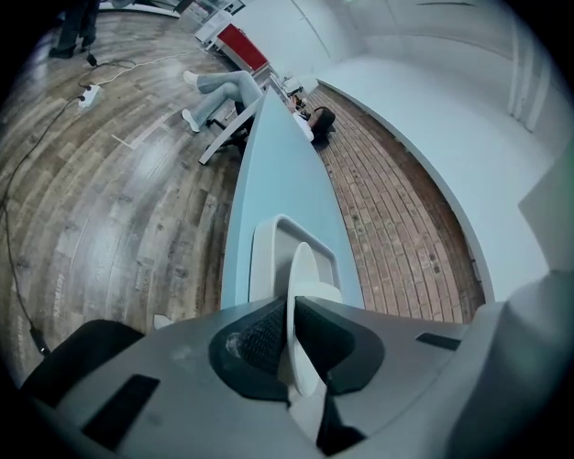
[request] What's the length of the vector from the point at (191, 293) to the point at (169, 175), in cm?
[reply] I get 75.4 cm.
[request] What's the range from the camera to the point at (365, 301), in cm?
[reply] It's 67.4 cm away.
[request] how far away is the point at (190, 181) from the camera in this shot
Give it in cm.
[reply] It's 84.3 cm away.
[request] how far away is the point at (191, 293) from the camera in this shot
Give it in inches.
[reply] 25.4 in.
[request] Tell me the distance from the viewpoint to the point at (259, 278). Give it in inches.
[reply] I'd say 4.7 in.
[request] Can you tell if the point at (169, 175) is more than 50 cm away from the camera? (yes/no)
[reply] Yes.
